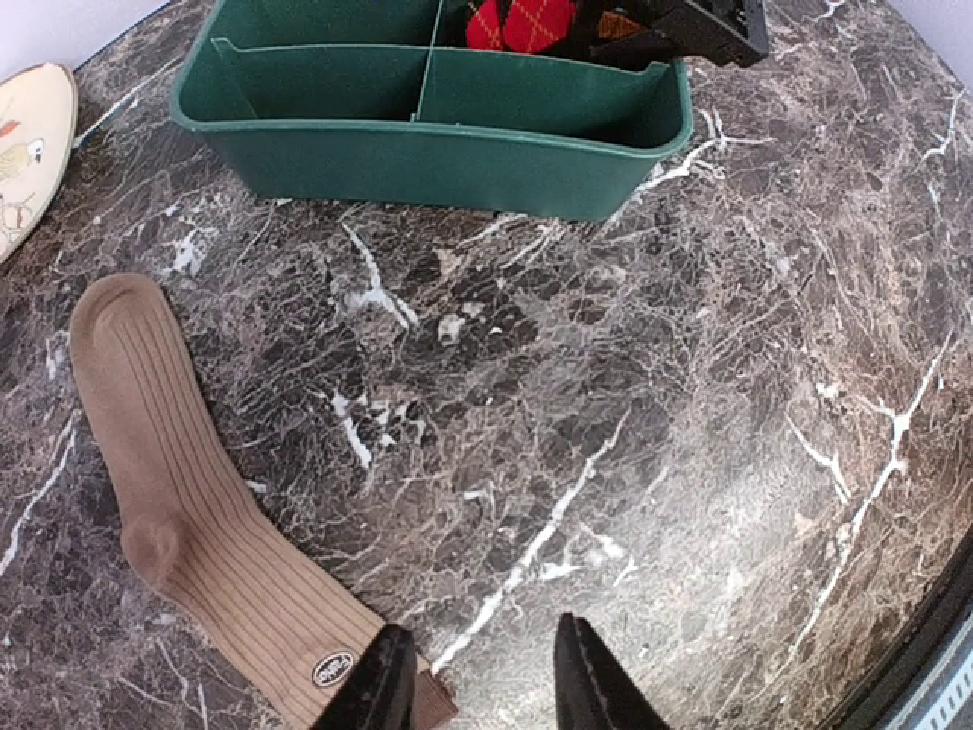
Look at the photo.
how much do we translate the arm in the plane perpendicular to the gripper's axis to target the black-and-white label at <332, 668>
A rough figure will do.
left by 7 centimetres and down by 14 centimetres
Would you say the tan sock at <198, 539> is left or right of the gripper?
left
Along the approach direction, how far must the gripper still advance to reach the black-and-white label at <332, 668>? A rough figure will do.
approximately 8 centimetres
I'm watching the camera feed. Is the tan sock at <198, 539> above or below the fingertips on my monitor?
above
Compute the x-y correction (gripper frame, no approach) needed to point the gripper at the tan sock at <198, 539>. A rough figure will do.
left by 15 centimetres and down by 9 centimetres
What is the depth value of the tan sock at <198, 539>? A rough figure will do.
approximately 24 centimetres
